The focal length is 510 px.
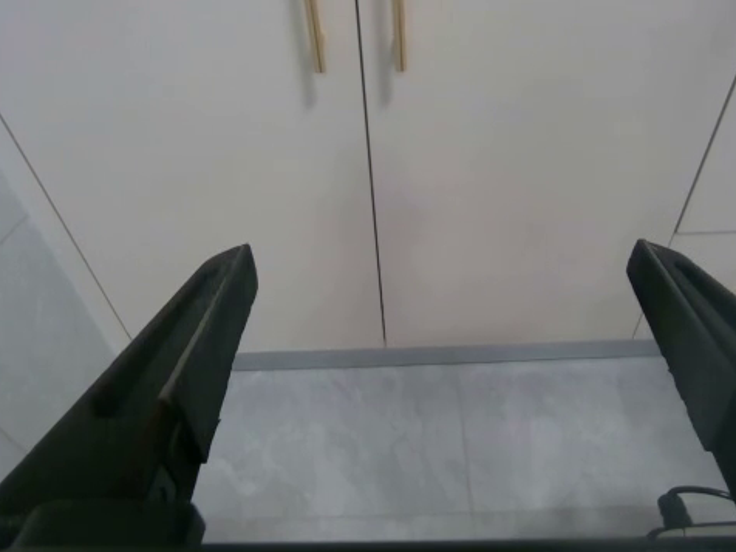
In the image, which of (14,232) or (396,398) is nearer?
(14,232)

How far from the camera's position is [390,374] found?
0.946 meters

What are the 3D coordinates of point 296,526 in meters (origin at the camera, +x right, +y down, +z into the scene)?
(-0.109, 0.386, 0.776)

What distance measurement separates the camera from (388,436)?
0.868 metres

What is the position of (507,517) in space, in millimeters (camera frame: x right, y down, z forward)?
(217, 374, 755)

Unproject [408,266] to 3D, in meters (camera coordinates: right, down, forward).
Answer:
(0.061, -0.013, 0.726)

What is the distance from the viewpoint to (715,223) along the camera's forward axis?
0.661 metres

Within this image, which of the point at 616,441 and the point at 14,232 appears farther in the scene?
the point at 616,441

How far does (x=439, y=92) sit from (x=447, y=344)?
436mm

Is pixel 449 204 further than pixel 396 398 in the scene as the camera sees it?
No

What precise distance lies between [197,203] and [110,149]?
10.9 cm

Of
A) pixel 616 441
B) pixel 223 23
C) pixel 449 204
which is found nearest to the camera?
pixel 223 23

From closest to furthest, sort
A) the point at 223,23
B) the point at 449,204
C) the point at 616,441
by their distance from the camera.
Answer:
the point at 223,23
the point at 449,204
the point at 616,441

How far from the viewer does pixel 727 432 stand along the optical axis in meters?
0.085

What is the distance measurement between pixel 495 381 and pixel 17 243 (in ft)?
2.472

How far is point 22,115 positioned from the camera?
1.875 ft

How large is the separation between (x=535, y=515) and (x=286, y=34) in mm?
742

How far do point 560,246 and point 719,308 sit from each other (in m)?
0.640

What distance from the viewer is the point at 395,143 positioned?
59.6cm

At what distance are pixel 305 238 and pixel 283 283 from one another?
92 mm

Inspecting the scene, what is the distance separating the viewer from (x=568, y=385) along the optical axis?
2.946 feet

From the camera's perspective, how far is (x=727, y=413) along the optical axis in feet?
0.277

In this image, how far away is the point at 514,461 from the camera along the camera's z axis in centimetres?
81.4
